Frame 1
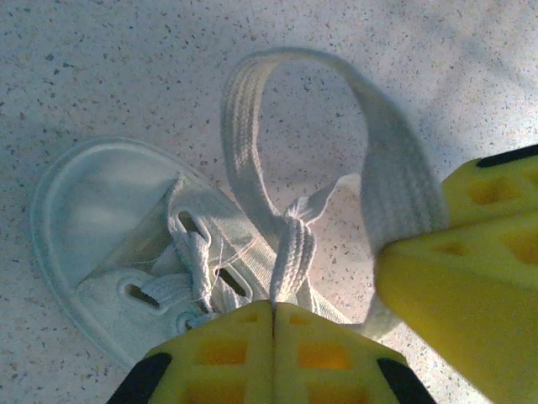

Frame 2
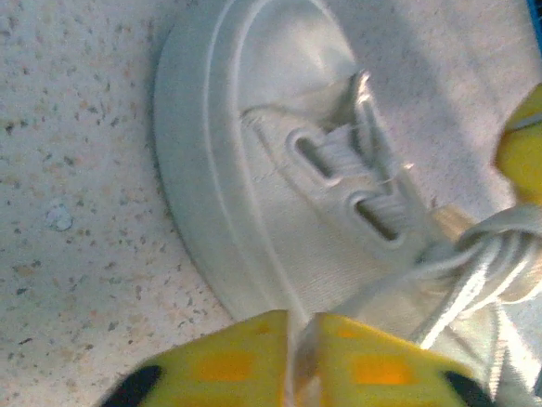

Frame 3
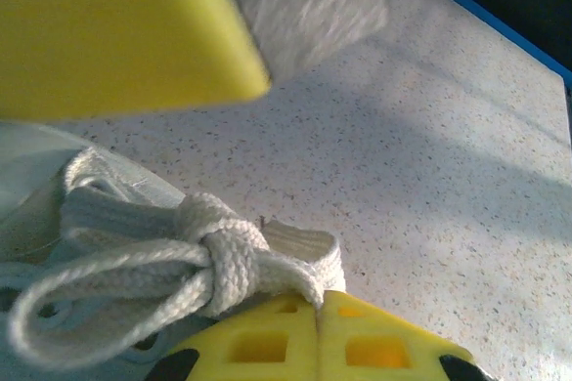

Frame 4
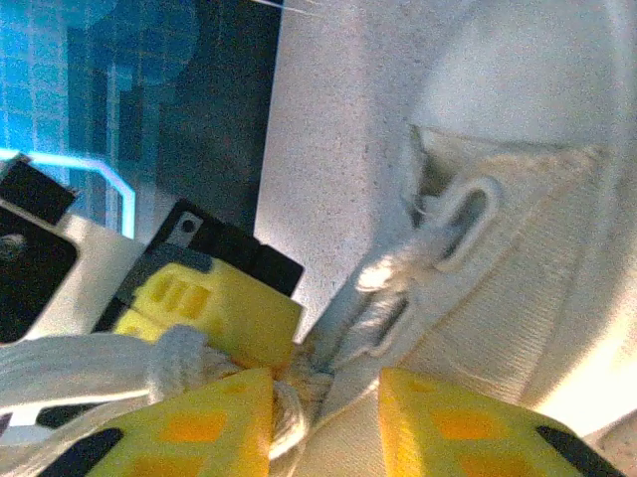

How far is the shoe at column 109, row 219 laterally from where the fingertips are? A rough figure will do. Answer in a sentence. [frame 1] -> With respect to the gripper tips, the lateral displacement of the shoe at column 109, row 219 is 3 inches to the left.
